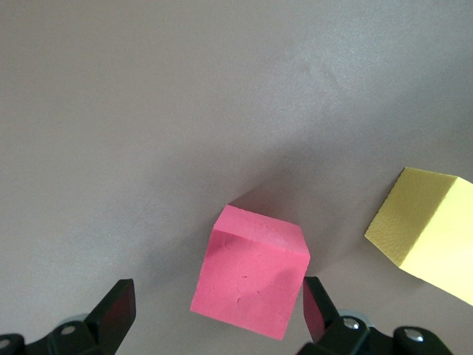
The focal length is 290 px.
Of the right or left border of the picture, which does the yellow block at (421,227) sit nearer to?
=> right
In a horizontally flipped copy of this photo, which side of the red-pink block at (256,258) would the yellow block at (421,227) be on: right or left?
=> left
